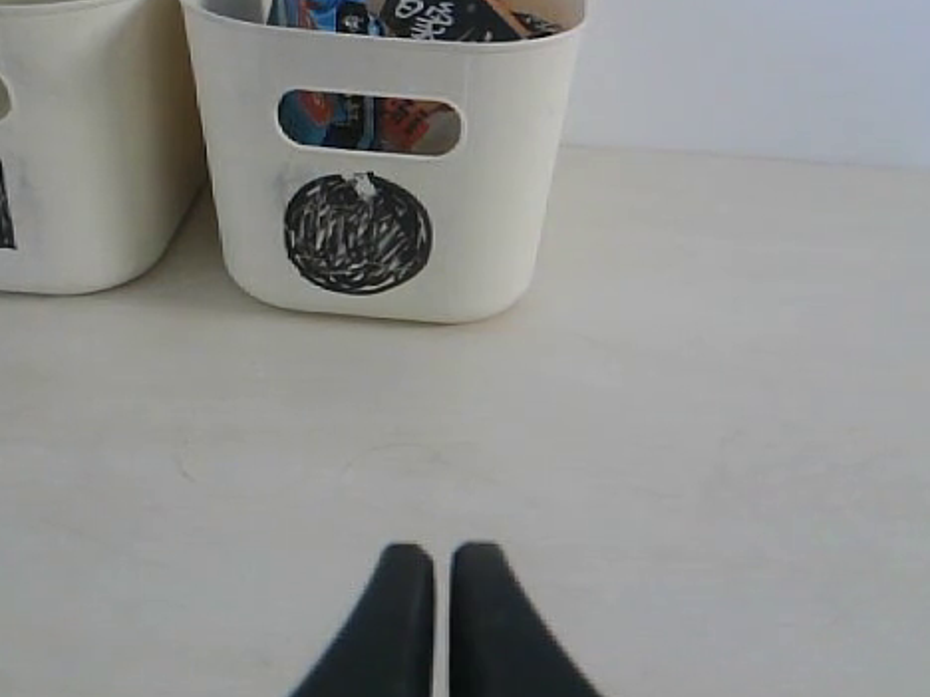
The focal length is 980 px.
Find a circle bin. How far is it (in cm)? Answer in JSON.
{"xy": [467, 207], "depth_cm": 43.1}
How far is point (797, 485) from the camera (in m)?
0.400
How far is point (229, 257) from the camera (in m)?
0.477
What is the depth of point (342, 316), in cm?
47.9
